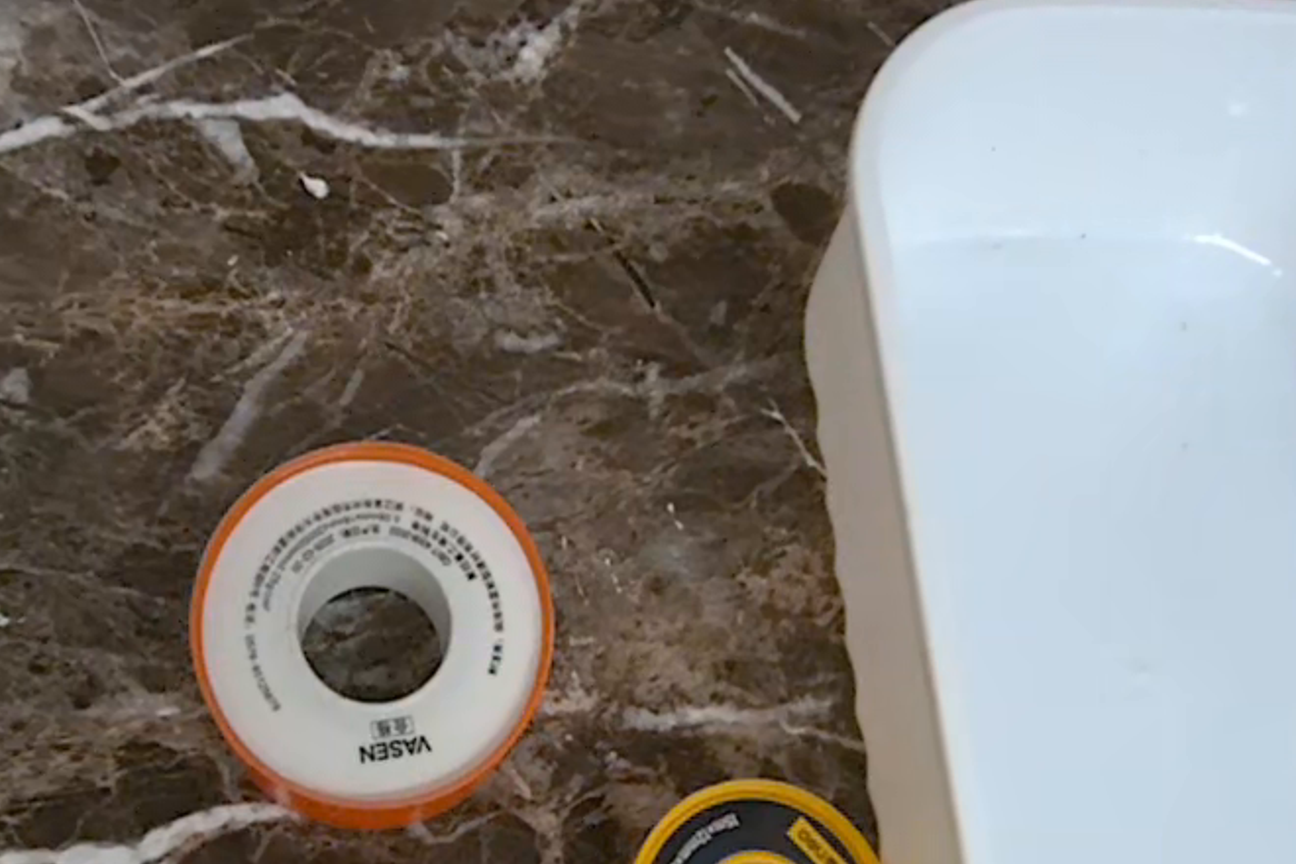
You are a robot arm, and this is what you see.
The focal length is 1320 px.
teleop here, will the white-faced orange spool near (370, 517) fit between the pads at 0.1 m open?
Yes.
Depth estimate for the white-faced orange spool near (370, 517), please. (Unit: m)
The picture puts the white-faced orange spool near (370, 517) at a depth of 0.269 m.
